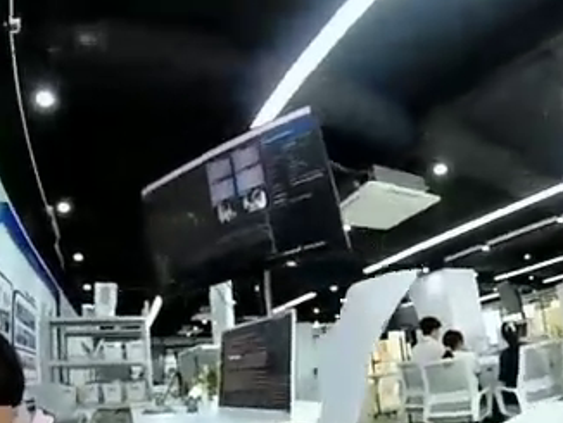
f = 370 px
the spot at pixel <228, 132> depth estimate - 9.8 feet
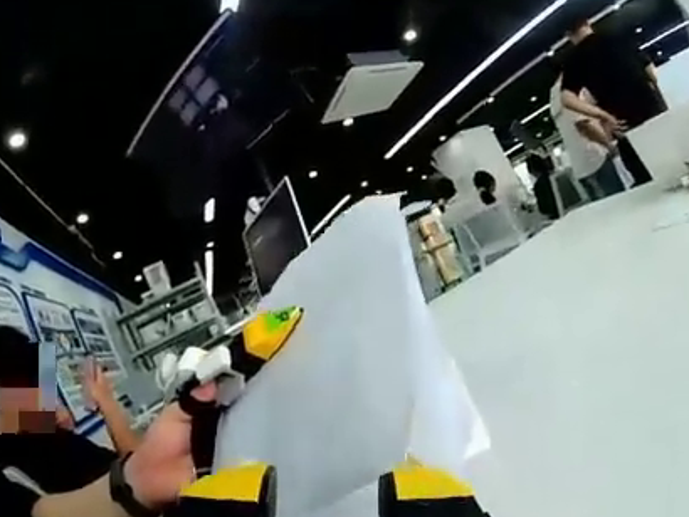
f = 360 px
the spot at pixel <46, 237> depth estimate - 8.6 feet
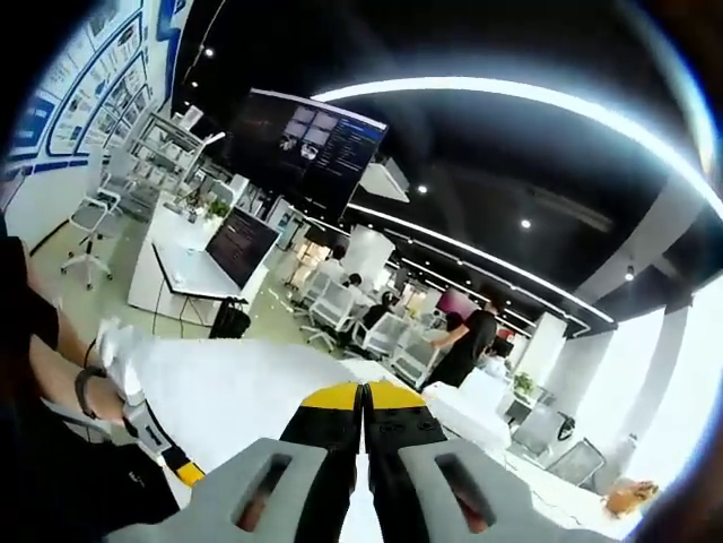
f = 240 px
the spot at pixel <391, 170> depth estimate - 9.8 feet
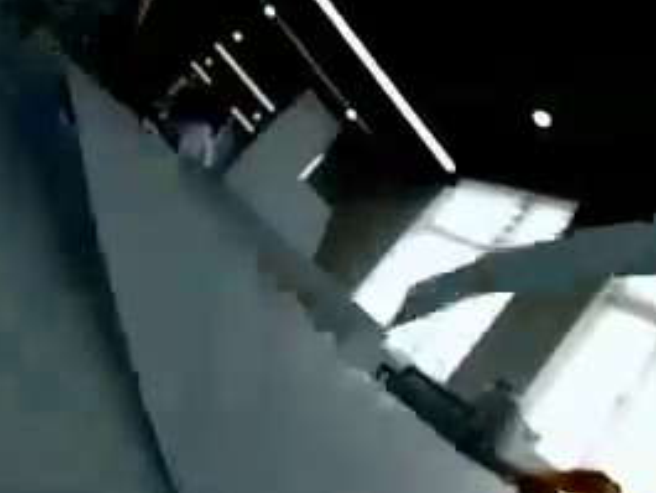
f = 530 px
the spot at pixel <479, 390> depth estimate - 10.5 feet
